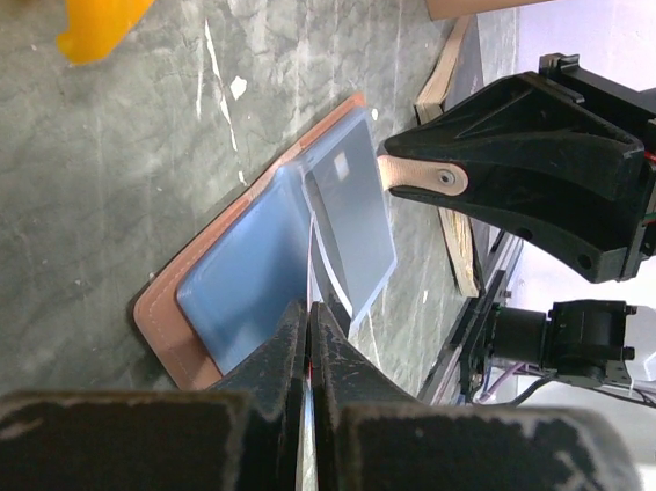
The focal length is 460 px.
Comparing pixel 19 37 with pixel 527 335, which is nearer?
pixel 19 37

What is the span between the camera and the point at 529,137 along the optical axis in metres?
0.199

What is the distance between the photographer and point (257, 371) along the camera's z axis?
0.282 feet

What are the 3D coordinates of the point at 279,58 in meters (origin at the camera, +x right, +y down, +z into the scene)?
(-0.019, -0.073, 0.177)

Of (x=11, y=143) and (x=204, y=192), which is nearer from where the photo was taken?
(x=11, y=143)

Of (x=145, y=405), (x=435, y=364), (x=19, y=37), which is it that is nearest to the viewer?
(x=145, y=405)

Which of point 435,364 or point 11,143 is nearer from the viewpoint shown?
point 11,143

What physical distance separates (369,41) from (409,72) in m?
0.060

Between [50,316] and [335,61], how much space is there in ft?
0.537

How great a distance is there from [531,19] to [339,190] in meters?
0.592

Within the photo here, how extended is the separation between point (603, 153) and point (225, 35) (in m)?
0.146

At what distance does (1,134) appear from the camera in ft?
0.313

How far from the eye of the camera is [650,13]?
580mm

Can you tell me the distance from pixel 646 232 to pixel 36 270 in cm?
23.7

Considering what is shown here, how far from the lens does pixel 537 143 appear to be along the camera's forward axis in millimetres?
197

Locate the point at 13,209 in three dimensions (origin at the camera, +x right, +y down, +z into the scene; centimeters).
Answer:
(-7.0, -0.8, 9.8)

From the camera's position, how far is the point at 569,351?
0.470 metres

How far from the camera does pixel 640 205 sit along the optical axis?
19.2cm

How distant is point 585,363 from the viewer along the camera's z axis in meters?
0.464

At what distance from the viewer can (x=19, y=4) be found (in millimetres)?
97

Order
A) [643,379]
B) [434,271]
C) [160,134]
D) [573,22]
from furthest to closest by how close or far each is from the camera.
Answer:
[573,22], [643,379], [434,271], [160,134]

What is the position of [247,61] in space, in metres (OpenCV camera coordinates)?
(-0.029, -0.065, 0.161)

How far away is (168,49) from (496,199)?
0.181 m
